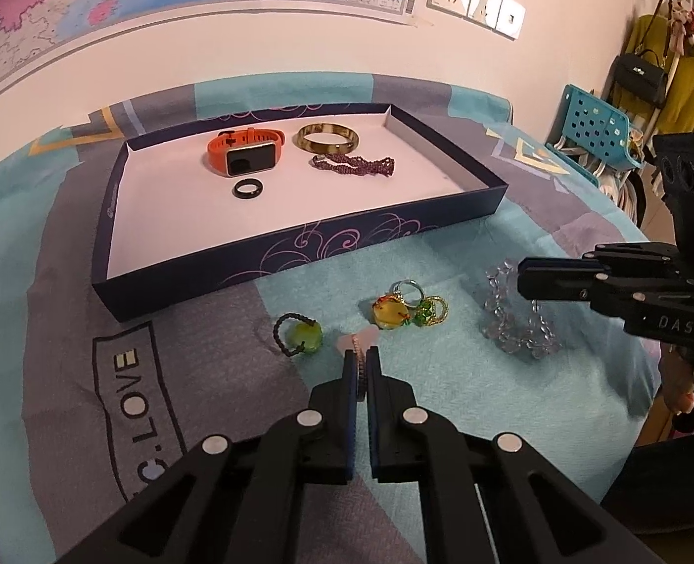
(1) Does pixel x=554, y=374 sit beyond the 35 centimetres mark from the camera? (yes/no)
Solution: no
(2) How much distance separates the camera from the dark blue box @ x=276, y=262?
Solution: 16.4 centimetres, roughly.
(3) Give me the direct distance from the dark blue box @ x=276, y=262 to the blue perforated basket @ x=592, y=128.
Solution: About 94.0 centimetres apart.
